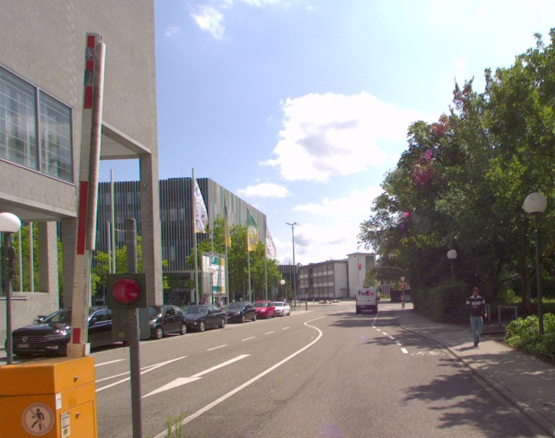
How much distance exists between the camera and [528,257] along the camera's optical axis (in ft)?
77.4

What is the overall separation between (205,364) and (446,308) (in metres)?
14.8

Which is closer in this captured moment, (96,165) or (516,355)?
(96,165)

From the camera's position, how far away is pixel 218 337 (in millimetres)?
18801

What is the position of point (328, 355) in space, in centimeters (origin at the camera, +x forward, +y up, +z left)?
(1077, -349, -133)

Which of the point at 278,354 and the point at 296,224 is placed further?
the point at 296,224

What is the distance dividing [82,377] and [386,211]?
42242 mm

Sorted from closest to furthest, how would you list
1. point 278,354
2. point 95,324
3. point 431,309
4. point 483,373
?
point 95,324
point 483,373
point 278,354
point 431,309

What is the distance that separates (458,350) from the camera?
10.2 meters

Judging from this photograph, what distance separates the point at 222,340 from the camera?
17281 millimetres

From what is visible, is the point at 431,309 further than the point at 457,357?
Yes

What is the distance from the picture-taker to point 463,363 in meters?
8.41

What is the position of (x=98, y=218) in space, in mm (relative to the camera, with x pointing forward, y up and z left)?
(3459, -30, 1206)

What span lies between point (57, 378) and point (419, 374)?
6.43 meters

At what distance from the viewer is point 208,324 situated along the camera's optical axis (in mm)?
23889

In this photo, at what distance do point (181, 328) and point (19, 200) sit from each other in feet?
27.3

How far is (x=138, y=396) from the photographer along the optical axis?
12.2 feet

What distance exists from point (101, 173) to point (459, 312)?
2055cm

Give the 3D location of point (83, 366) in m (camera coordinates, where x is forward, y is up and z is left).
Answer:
(3.02, -0.96, 1.22)

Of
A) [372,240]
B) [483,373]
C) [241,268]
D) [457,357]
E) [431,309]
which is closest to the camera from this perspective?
[483,373]

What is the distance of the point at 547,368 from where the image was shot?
6878 millimetres

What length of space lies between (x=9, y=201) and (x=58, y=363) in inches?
588

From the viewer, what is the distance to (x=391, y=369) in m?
8.28
